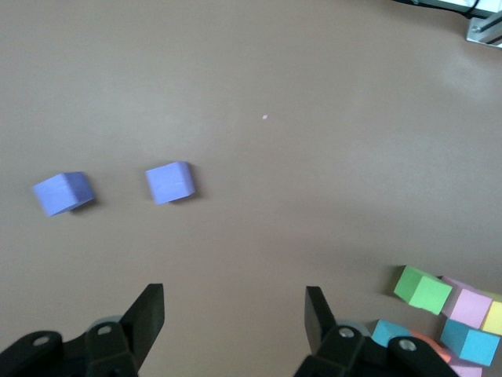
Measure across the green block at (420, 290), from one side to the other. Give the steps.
True size ≈ 6.5 cm
Edges: (413, 306), (428, 274)
Size in the image = √((428 − 413)² + (306 − 274)²) = 35 px
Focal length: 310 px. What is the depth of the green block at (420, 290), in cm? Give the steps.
Distance = focal length × true size / size in the image = 310 × 6.5 / 35 = 57.6 cm
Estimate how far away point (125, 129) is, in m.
0.575
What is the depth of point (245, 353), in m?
0.624
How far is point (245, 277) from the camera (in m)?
0.606
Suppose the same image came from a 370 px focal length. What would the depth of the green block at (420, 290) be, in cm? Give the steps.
Distance = focal length × true size / size in the image = 370 × 6.5 / 35 = 68.7 cm
